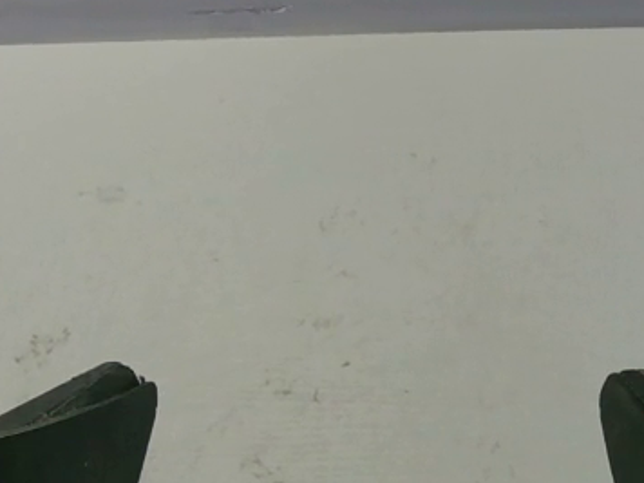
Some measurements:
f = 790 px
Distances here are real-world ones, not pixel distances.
How far from pixel (170, 118) is pixel (44, 319)? Tell me briefly.
Answer:
The estimated distance from pixel (170, 118) to pixel (44, 319) is 215mm.
Who's closer to the camera, pixel (160, 248) or pixel (303, 350)? Use a full sentence.
Answer:
When pixel (160, 248) and pixel (303, 350) are compared by distance to the camera, the closer is pixel (303, 350).
From this vantage point, how far off is pixel (170, 118)? Use a full sentence.
Answer:
Relative to the camera, pixel (170, 118) sits at a depth of 679mm.
Estimate how far from the lens pixel (44, 319) is. Tell me briefly.
Answer:
The distance between the lens and pixel (44, 319) is 544mm.
